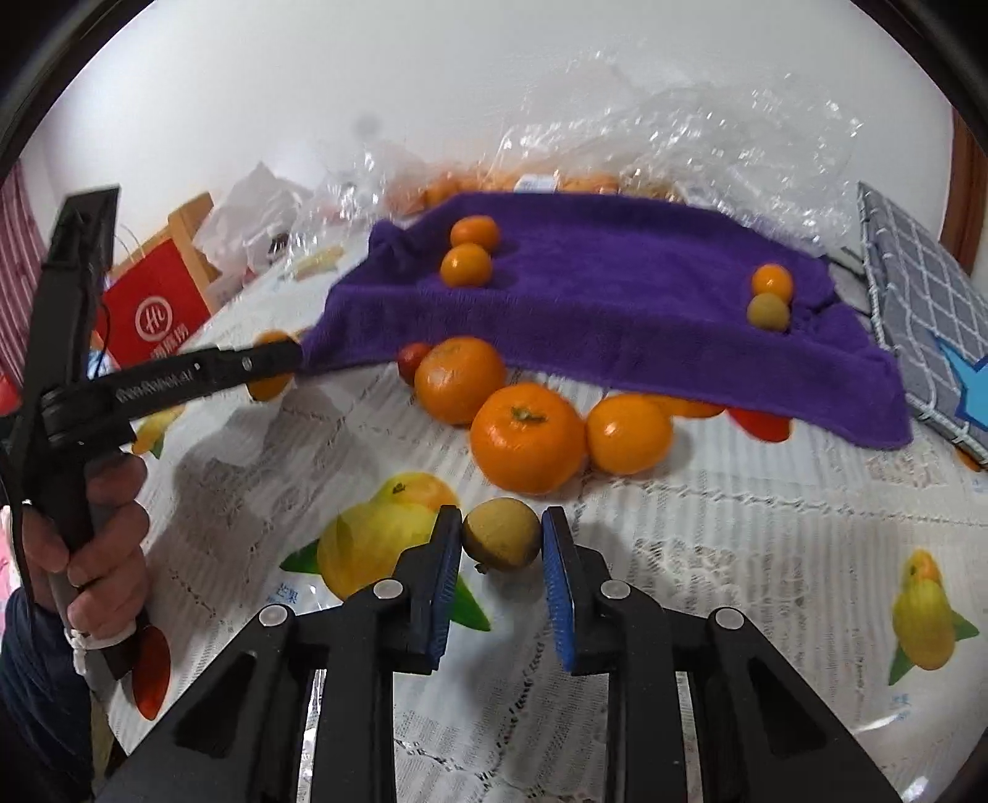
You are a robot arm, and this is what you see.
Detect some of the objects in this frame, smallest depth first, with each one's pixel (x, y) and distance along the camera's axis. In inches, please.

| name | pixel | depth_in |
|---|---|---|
| red fruit | [767, 427] | 6.0 |
| red fruit | [409, 358] | 7.4 |
| purple towel | [626, 293] | 9.0 |
| white plastic bag | [386, 180] | 14.1 |
| clear plastic bag | [247, 231] | 18.4 |

